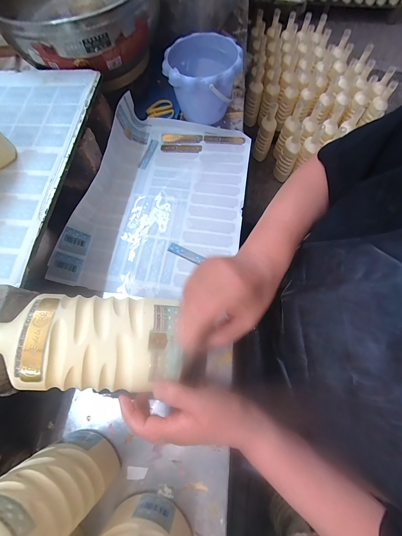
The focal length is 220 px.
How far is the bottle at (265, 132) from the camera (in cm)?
110.5
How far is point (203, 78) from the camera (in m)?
0.427
